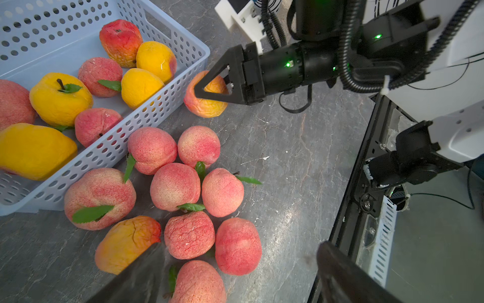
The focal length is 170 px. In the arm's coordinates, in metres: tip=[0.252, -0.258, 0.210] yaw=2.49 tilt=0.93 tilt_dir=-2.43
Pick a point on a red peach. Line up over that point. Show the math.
Red peach: at (237, 240)
Where the gripper would land: (209, 241)
Gap right in the picture ≈ 0.035 m
Gap up in the picture ≈ 0.002 m
Picture right, in the arm's axes = (cos(yaw), sin(yaw)) = (cos(2.49), sin(2.49)) = (-0.795, 0.606)
Picture up, in the arm's axes = (-sin(yaw), cos(yaw)) = (-0.606, -0.795)
Move = gap right * picture right + gap up * picture up = 0.035 * (-0.795, 0.606) + 0.002 * (-0.606, -0.795) = (-0.029, 0.020) m
Goal = tip + move = (0.252, -0.258) + (-0.029, 0.020) = (0.223, -0.238) m
Distance to move = sqrt((-0.029)^2 + 0.020^2) = 0.035 m
Lined up before moving (within 0.02 m)? 0.035 >= 0.02, so no
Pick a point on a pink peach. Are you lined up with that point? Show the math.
Pink peach: at (152, 145)
Where the gripper would land: (209, 241)
Gap right in the picture ≈ -0.093 m
Gap up in the picture ≈ 0.117 m
Picture right, in the arm's axes = (cos(yaw), sin(yaw)) = (cos(2.49), sin(2.49)) = (-0.795, 0.606)
Picture up, in the arm's axes = (-sin(yaw), cos(yaw)) = (-0.606, -0.795)
Move = gap right * picture right + gap up * picture up = -0.093 * (-0.795, 0.606) + 0.117 * (-0.606, -0.795) = (0.003, -0.149) m
Goal = tip + move = (0.252, -0.258) + (0.003, -0.149) = (0.255, -0.407) m
Distance to move = sqrt(0.003^2 + (-0.149)^2) = 0.149 m
Lined up (within 0.02 m)? 0.149 >= 0.02, so no
